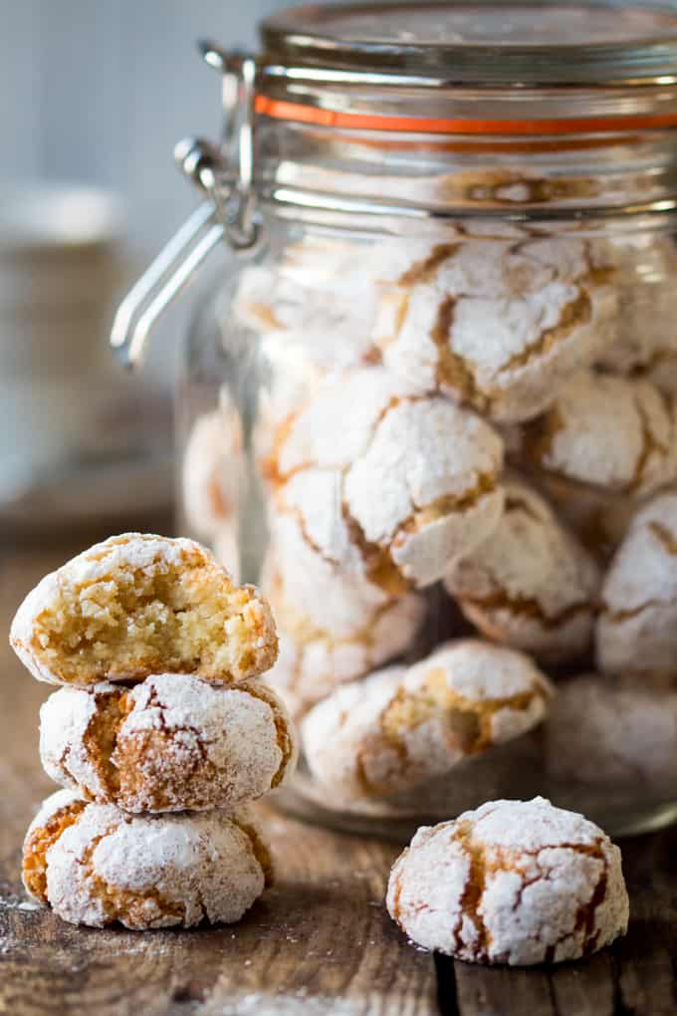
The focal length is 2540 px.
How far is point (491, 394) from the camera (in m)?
0.46
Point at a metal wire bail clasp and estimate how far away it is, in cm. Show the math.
Position in the image: (208, 216)
Edge pixels: (132, 366), (254, 61)
Size in the image = √((254 − 132)² + (366 − 61)²) = 328 px
Actual size ≈ 6.6 cm
Distance from the camera = focal length × actual size / size in the image = 2540 × 6.6 / 328 = 51.1 cm
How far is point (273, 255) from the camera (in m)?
0.51
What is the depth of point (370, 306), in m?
0.47
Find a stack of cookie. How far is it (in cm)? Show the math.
Position in the image: (150, 734)
Edge pixels: (147, 537), (156, 926)
Size in the image = √((156 − 147)² + (926 − 537)²) = 389 px
Actual size ≈ 6.6 cm
Distance from the camera = focal length × actual size / size in the image = 2540 × 6.6 / 389 = 43.1 cm
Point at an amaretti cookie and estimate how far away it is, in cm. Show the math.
Position in the image: (142, 617)
Edge pixels: (14, 619), (270, 617)
Size in the image = √((270 − 14)² + (619 − 617)²) = 256 px
Actual size ≈ 4.3 cm
Distance from the camera = focal length × actual size / size in the image = 2540 × 4.3 / 256 = 42.7 cm
